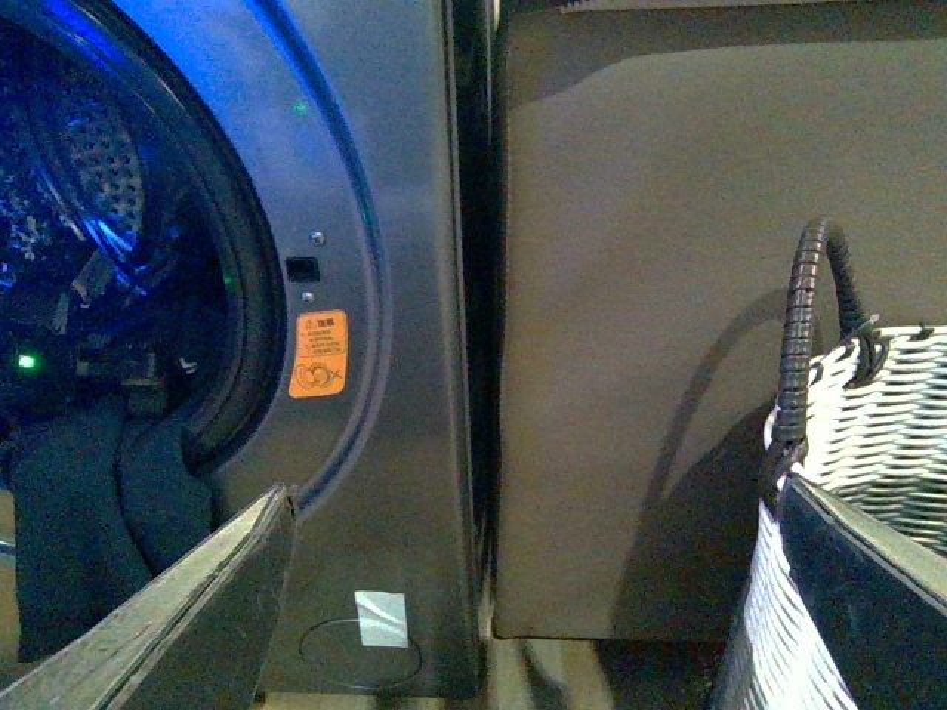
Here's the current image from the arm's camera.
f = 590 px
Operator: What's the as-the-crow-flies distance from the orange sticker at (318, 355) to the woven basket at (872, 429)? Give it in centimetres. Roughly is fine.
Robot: Estimated: 31 cm.
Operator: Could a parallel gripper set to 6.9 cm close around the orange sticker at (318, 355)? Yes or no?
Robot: yes
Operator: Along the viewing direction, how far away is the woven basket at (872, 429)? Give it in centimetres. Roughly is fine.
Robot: Approximately 32 cm.
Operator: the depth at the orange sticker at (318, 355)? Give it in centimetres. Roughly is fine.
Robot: 34 cm or so.
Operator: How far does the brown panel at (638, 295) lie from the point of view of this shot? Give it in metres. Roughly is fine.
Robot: Close to 0.32 m.
